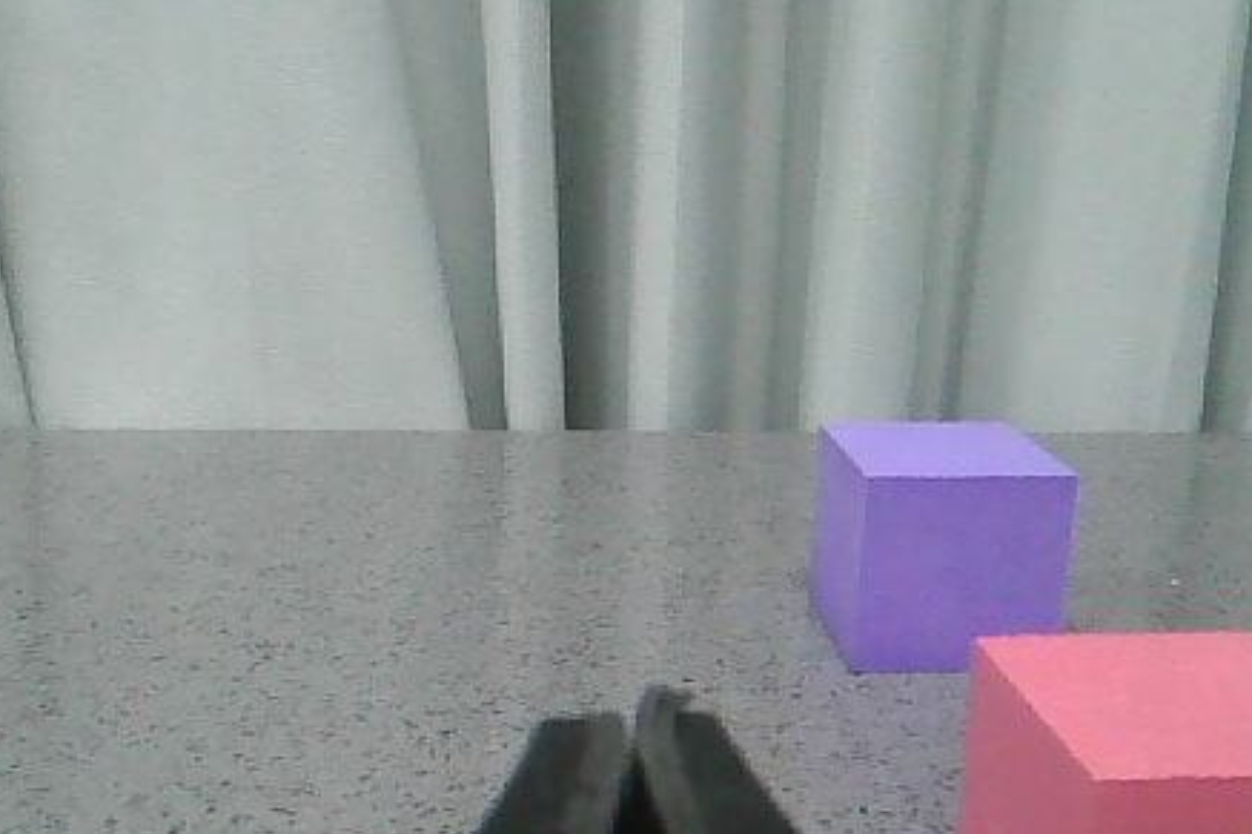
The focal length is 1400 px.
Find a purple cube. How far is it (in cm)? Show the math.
Location: (944, 528)
Edge pixels: (815, 545), (1070, 545)
Size in pixels = 1070 - 815 = 255 px
True size ≈ 7.8 cm
Distance from the camera = focal length * true size / size in pixels = 1400 * 7.8 / 255 = 42.8 cm
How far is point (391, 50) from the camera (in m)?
0.613
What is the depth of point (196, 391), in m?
0.651
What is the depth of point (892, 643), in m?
0.406
